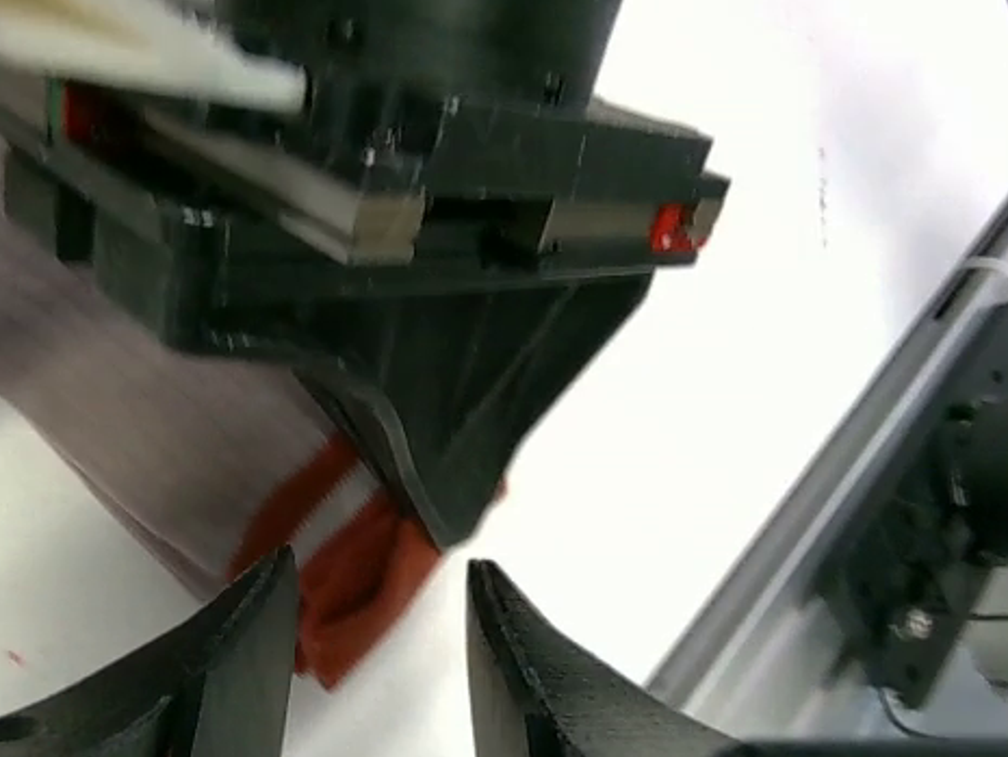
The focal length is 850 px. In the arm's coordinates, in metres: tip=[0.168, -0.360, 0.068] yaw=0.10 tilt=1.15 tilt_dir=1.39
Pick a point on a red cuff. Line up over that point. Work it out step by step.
Red cuff: pixel (352, 567)
Going straight down, the gripper lands at: (260, 587)
Gap right in the image ≈ 0.016 m
Gap up in the image ≈ 0.005 m
Image right, in the arm's axes = (cos(yaw), sin(yaw)) = (cos(0.10), sin(0.10)) = (0.995, 0.100)
Image up, in the arm's axes = (-sin(yaw), cos(yaw)) = (-0.100, 0.995)
Move = gap right × image right + gap up × image up = 0.016 × (0.995, 0.100) + 0.005 × (-0.100, 0.995) = (0.015, 0.007) m
Goal = tip + move = (0.168, -0.360) + (0.015, 0.007) = (0.183, -0.353) m
Distance to move = √(0.015² + 0.007²) = 0.017 m
Lined up before moving (within 0.02 m)? 0.017 < 0.02, so yes
